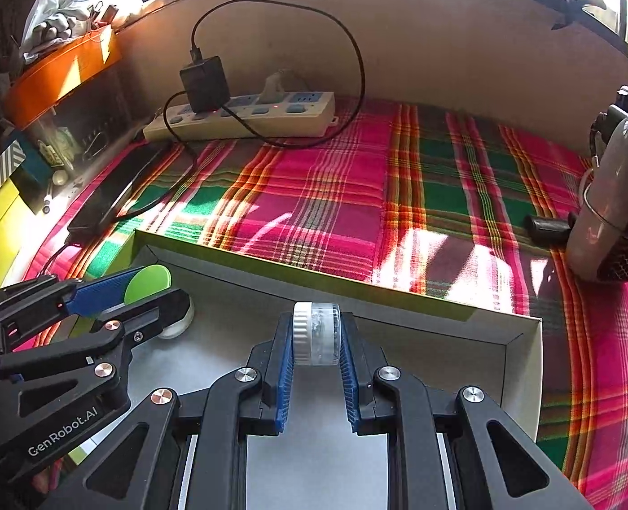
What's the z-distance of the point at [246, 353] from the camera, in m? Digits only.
0.138
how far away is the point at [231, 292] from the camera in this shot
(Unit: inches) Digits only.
6.3
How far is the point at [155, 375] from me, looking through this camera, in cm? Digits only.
13.1
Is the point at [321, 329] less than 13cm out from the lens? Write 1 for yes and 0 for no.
1
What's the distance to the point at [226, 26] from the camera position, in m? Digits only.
0.272
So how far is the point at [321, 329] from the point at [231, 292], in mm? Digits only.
78
